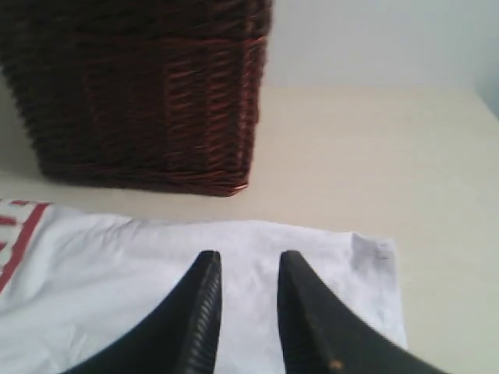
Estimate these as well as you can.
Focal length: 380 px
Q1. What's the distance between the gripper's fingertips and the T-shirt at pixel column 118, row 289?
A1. 32.0 centimeters

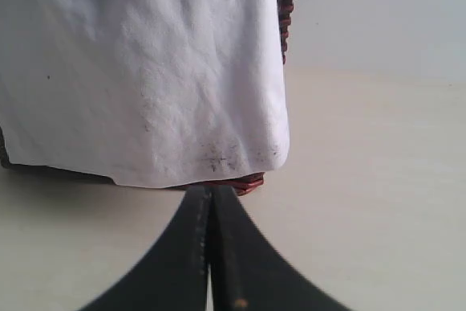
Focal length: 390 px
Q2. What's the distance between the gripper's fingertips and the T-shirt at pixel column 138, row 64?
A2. 16.4 centimeters

